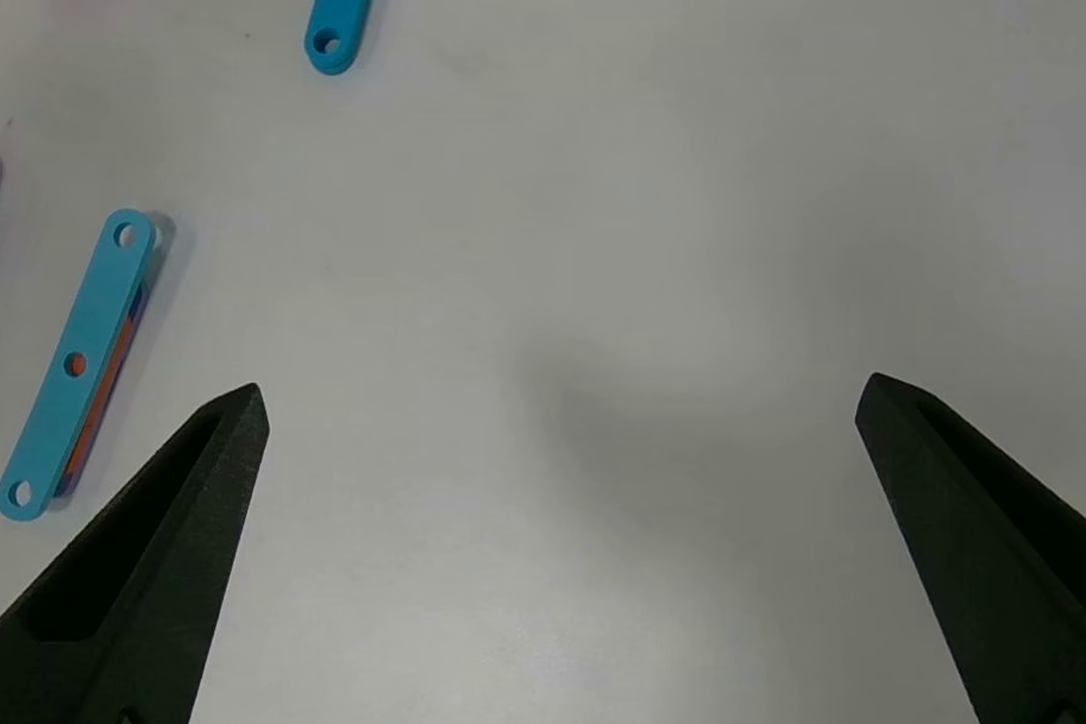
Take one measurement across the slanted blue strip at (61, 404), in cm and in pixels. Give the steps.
Actual size ≈ 11.7 cm
Endpoints: (16, 518), (140, 211)
Apparent size = √((140 - 16)² + (518 - 211)²) = 331 px
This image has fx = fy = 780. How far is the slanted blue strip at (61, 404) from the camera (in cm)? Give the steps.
Depth = focal length · actual size / apparent size = 780 · 11.7 / 331 = 27.6 cm
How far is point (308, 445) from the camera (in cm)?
26.9
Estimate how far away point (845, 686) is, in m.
0.231
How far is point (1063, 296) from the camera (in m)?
0.231
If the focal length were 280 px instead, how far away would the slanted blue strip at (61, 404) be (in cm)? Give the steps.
Depth = focal length · actual size / apparent size = 280 · 11.7 / 331 = 9.9 cm
